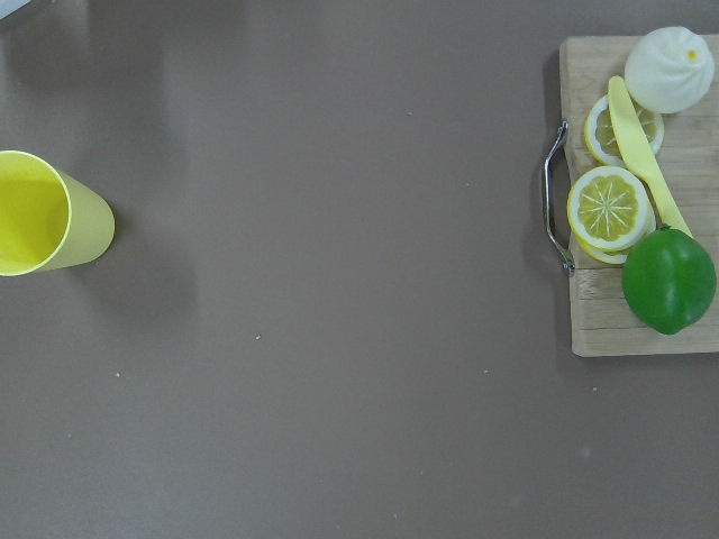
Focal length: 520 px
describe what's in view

A yellow cup lies on a dark gray table, with a wooden board at the right holding lemon slices, a yellow knife, a green lime-like fruit and a white bun-like item.

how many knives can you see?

Just one.

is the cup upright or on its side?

It's lying on its side.

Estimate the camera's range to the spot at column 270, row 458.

Roughly 15.1 inches.

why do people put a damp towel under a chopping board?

It keeps the board from sliding around while you cut.

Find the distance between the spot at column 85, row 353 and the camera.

Roughly 15.2 inches.

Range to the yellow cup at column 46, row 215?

Roughly 14.8 inches.

